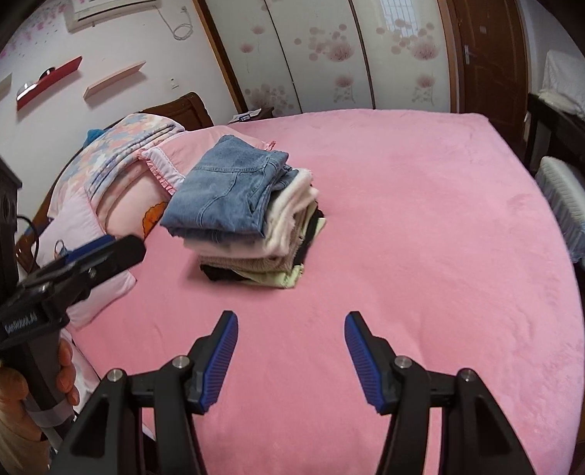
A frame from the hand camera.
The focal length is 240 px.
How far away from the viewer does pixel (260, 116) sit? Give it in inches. Estimated at 75.9 inches.
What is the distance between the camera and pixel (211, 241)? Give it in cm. Its depth is about 49.4 centimetres.
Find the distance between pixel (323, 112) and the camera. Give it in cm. About 140.4 centimetres from the camera.
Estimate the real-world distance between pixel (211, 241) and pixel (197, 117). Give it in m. About 1.648 metres apart.
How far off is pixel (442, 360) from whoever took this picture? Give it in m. It's roughly 0.301 metres from the lens.
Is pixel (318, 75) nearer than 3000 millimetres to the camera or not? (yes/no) yes
